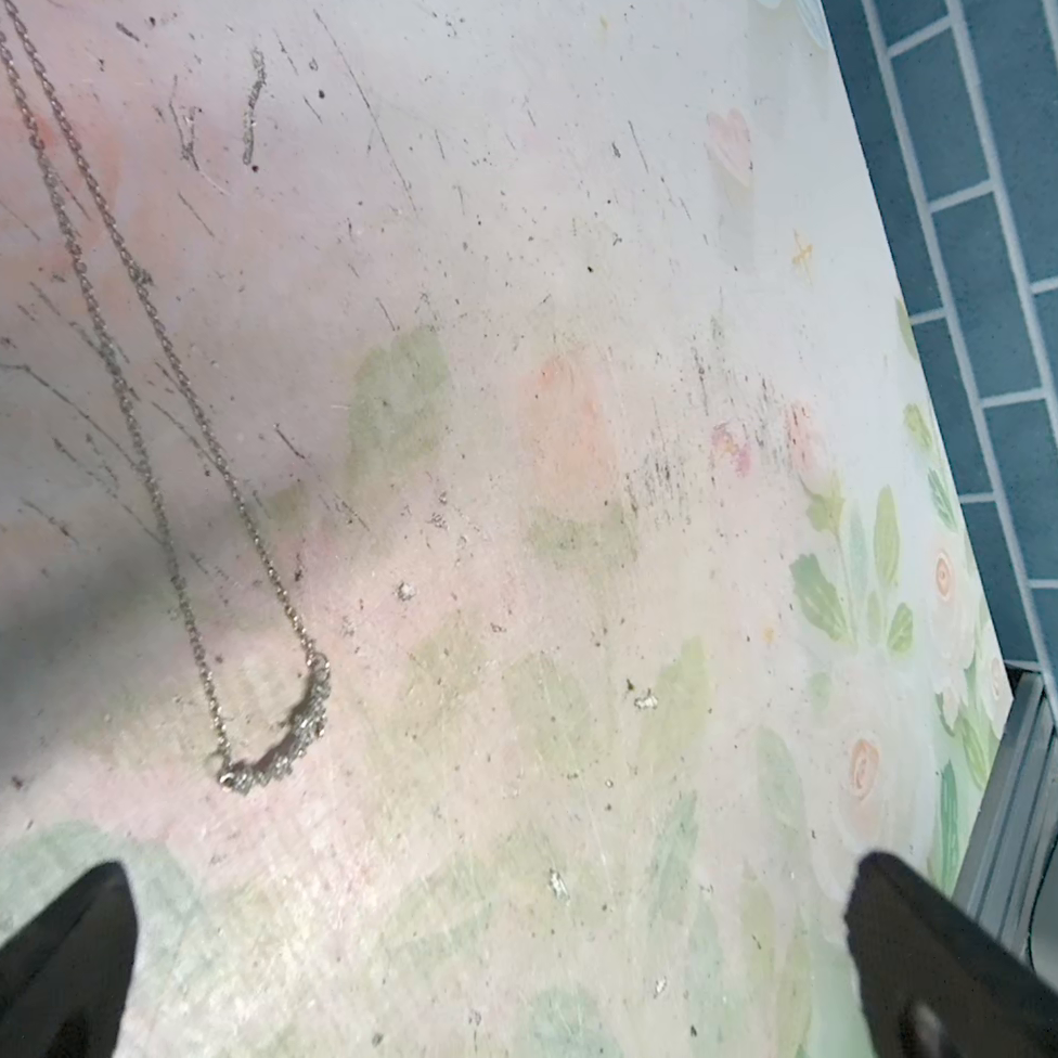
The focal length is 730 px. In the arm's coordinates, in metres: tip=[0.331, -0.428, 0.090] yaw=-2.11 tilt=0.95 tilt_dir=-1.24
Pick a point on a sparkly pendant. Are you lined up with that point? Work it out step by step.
Sparkly pendant: at (311, 719)
Spot straight below the gripper: (251, 779)
Error right in the image ≈ 0.012 m
Error up in the image ≈ 0.009 m
Image right, in the arm's axes = (cos(yaw), sin(yaw)) = (cos(-2.11), sin(-2.11)) = (-0.513, -0.858)
Image up, in the arm's axes = (-sin(yaw), cos(yaw)) = (0.858, -0.513)
Move = error right * image right + error up * image up = 0.012 * (-0.513, -0.858) + 0.009 * (0.858, -0.513) = (0.002, -0.015) m
New position = tip + move = (0.331, -0.428) + (0.002, -0.015) = (0.333, -0.443) m
Length of the move = sqrt(0.002^2 + (-0.015)^2) = 0.015 m
Lined up (within 0.02 m)? 0.015 < 0.02, so yes
